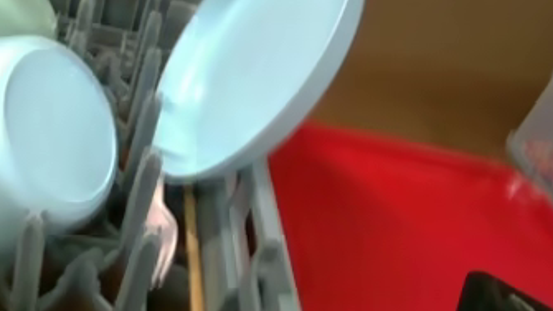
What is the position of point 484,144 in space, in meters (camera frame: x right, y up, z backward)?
(0.224, 0.014, -0.623)

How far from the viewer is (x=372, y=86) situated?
0.634 metres

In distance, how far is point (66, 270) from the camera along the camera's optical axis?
0.917 feet

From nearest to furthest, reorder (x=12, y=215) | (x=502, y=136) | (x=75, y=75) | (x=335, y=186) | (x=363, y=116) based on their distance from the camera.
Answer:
(x=12, y=215), (x=75, y=75), (x=335, y=186), (x=363, y=116), (x=502, y=136)

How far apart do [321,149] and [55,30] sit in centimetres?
25.4

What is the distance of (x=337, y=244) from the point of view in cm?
41.6

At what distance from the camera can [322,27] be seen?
0.298 m

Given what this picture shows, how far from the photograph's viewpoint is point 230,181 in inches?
12.94

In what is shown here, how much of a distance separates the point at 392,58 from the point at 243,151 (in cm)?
48.9

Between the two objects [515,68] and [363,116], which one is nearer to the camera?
[363,116]

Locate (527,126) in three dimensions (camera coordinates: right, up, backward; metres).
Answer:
(0.267, 0.033, -0.617)

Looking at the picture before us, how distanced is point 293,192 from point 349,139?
0.099m

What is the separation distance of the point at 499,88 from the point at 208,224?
0.554 metres

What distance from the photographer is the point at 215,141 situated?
0.336 m

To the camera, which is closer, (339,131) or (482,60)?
(339,131)

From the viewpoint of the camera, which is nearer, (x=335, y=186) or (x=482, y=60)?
(x=335, y=186)

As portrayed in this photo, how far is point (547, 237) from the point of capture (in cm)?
52.5

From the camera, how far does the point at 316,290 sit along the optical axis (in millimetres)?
376

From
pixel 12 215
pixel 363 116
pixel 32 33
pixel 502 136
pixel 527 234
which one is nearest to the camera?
pixel 12 215

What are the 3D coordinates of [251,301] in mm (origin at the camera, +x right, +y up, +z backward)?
(-12, -68, -257)

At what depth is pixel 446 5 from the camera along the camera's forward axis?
70.1cm

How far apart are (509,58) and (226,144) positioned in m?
0.597

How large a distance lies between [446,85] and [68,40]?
0.473 m
